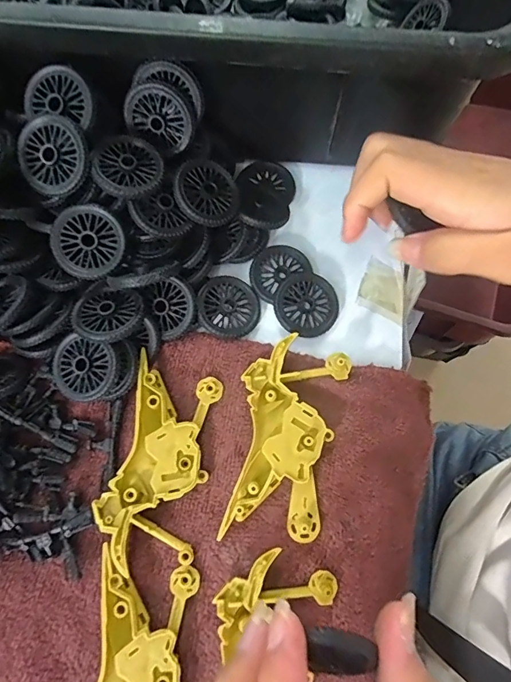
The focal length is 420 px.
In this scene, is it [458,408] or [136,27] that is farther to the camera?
[458,408]

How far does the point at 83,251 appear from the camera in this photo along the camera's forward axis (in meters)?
0.22

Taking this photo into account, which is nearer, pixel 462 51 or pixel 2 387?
pixel 462 51

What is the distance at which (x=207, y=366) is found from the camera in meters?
0.24

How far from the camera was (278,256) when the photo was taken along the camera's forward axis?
0.26m

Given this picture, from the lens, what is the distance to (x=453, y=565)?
319 millimetres

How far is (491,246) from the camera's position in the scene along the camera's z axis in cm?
18.8

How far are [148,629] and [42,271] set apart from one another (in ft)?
0.62

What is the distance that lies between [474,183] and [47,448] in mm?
244

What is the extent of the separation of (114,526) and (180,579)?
0.135 ft

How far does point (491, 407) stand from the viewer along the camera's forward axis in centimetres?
107.1

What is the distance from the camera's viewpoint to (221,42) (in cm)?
19.4

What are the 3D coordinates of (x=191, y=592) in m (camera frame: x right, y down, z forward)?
(-0.032, 0.124, 0.208)

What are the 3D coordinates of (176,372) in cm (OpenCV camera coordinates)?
(-4.5, 1.8, 24.1)

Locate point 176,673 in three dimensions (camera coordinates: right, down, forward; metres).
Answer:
(-0.036, 0.153, 0.195)

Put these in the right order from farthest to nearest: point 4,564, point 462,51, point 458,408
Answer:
point 458,408 > point 4,564 > point 462,51

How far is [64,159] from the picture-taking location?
0.21 meters

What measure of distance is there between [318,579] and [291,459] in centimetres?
5.8

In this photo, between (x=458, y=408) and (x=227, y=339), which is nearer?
(x=227, y=339)

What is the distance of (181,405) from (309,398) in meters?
0.07

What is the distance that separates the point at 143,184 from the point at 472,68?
0.543ft

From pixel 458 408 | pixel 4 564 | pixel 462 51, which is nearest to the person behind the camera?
pixel 462 51

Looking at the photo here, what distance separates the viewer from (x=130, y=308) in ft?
0.74
